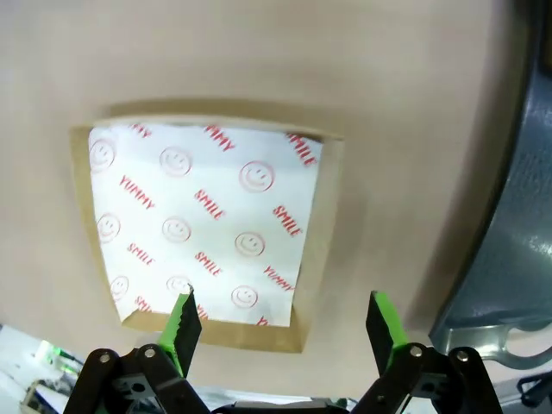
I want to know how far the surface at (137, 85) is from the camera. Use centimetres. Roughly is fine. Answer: 14 centimetres
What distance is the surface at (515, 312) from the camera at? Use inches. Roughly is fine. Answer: 8 inches
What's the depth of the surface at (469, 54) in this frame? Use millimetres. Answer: 116 millimetres
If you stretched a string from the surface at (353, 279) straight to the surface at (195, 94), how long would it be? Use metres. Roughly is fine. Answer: 0.14 metres
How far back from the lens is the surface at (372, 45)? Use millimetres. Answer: 122 millimetres
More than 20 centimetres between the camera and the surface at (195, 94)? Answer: no
